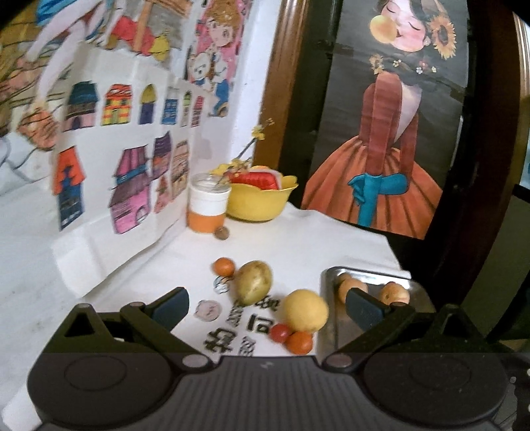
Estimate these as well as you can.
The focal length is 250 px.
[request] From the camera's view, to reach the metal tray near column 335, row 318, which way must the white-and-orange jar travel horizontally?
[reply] right
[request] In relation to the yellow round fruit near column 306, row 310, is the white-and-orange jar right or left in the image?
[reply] left
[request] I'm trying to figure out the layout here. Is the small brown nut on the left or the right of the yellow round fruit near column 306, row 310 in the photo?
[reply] left
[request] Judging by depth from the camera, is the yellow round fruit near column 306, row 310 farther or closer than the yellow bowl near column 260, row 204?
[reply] closer
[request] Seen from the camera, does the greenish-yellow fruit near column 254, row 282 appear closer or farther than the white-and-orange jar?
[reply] closer
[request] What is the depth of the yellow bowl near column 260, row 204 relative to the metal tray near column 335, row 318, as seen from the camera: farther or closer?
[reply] farther
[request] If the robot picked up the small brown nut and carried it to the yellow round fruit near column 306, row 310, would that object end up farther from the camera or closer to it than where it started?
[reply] closer
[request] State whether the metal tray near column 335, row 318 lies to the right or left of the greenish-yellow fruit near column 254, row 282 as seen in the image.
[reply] right
